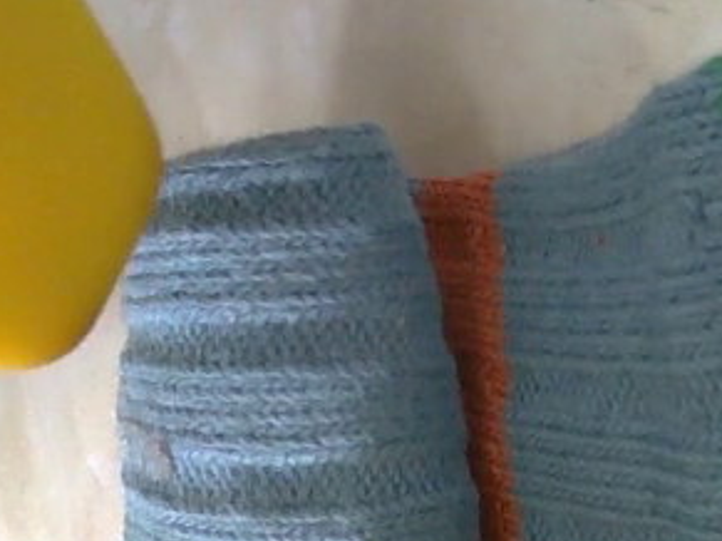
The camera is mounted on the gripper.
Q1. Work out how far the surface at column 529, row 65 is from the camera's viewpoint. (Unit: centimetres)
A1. 10.2

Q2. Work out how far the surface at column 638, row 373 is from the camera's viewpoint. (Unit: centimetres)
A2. 7.9

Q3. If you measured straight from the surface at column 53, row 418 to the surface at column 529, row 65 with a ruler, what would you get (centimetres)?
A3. 8.7

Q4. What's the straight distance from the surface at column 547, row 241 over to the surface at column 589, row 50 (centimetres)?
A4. 2.2

